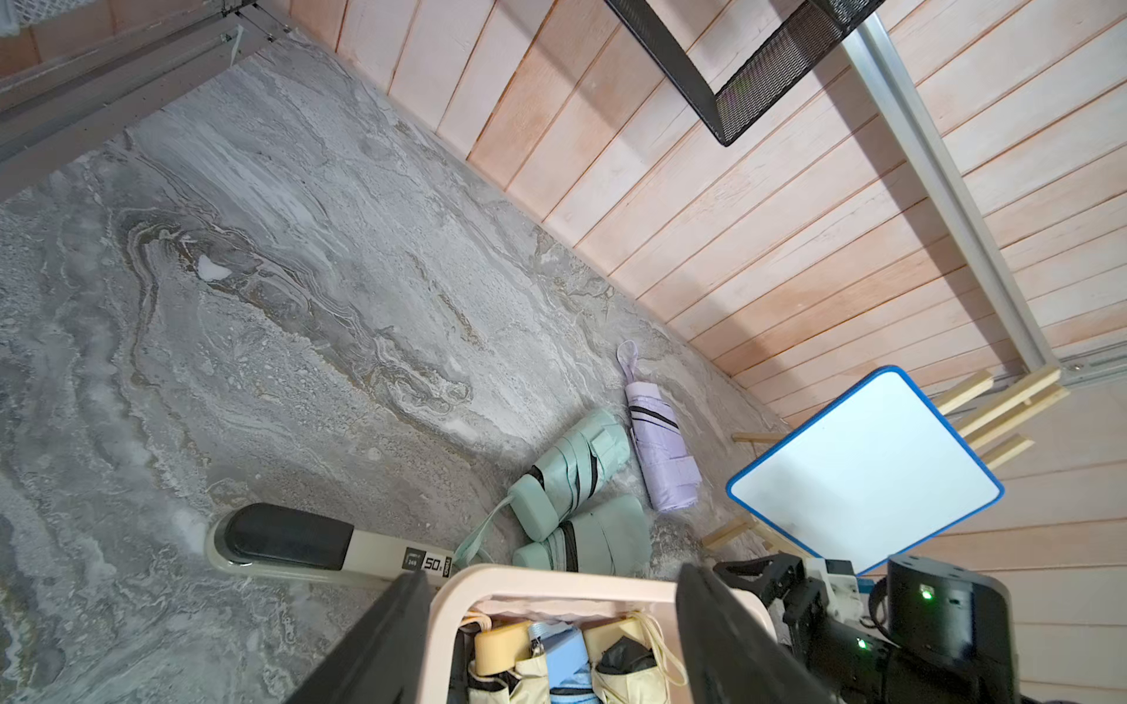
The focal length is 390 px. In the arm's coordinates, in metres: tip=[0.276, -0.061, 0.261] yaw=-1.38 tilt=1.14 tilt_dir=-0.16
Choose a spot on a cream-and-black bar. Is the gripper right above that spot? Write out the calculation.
Cream-and-black bar: pixel (267, 541)
Where the gripper would land: (332, 607)
Offset right in the picture ~ -0.051 m
Offset up in the picture ~ 0.028 m
Picture right, in the arm's axes = (cos(yaw), sin(yaw)) = (cos(-1.38), sin(-1.38)) = (0.190, -0.982)
Picture up, in the arm's axes = (-sin(yaw), cos(yaw)) = (0.982, 0.190)
Move = offset right * picture right + offset up * picture up = -0.051 * (0.190, -0.982) + 0.028 * (0.982, 0.190) = (0.018, 0.055) m
Goal = tip + move = (0.276, -0.061) + (0.018, 0.055) = (0.294, -0.006) m
Length of the move = sqrt(0.018**2 + 0.055**2) = 0.058 m
Lined up (within 0.02 m)? 0.058 >= 0.02, so no
